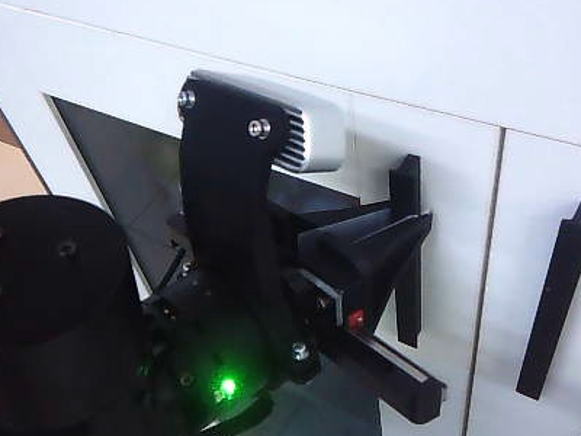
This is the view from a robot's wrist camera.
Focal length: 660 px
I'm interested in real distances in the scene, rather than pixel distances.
Prompt: Based on this photo, what's the distance between the spot at (456, 198) and the spot at (330, 381)?
Response: About 0.33 metres, straight-line.

Prompt: Please compute the straight-line distance between the spot at (29, 368) and the spot at (559, 288).
Response: I get 0.23 metres.

Prompt: What is the Euclidean distance between the spot at (533, 28) and the spot at (551, 401)?
Response: Approximately 0.24 metres.

Prompt: the spot at (456, 198) further than 0.47 metres from cam
Write 1 for yes and 0 for no.
Response: 0

Prompt: Is it the spot at (28, 423) or the spot at (551, 401) that's closer to the camera?
Response: That would be the spot at (28, 423).

Prompt: What is the distance between the camera and the spot at (559, 288)?
Response: Depth: 0.30 metres.

Prompt: The spot at (29, 368) or the spot at (330, 381), farther from camera?
Response: The spot at (330, 381) is more distant.

Prompt: Distance from camera to the spot at (533, 28): does it exceed 0.4 metres? Write 1 for yes and 0 for no.
Response: 0

